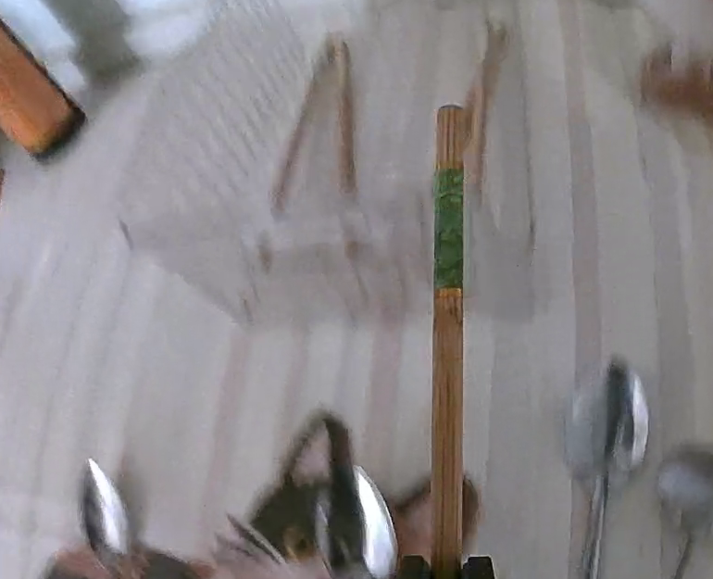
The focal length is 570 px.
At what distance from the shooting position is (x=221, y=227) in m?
0.20

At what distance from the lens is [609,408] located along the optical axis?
0.702 feet

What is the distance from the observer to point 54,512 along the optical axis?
0.29 meters

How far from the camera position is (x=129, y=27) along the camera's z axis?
462 mm

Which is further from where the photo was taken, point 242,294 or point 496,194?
point 496,194

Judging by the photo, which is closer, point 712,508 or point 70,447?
point 712,508

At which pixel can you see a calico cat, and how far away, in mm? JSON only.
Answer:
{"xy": [262, 567], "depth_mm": 243}

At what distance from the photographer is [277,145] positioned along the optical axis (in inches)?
14.63

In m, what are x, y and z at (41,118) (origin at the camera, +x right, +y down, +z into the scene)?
(-0.275, -0.164, 0.431)

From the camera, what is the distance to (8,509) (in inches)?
12.14

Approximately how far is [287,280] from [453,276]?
0.13 m

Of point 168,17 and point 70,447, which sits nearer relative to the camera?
point 70,447

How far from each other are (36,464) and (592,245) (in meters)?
0.35

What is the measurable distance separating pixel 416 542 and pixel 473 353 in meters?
0.09

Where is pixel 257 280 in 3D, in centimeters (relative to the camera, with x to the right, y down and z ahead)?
(-4.3, -0.5, 25.1)

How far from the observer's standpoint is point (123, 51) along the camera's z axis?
1.578ft

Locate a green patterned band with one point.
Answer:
(450, 231)

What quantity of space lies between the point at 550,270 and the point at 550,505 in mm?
115

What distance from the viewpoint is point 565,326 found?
10.06 inches

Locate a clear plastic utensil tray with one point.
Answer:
(255, 188)
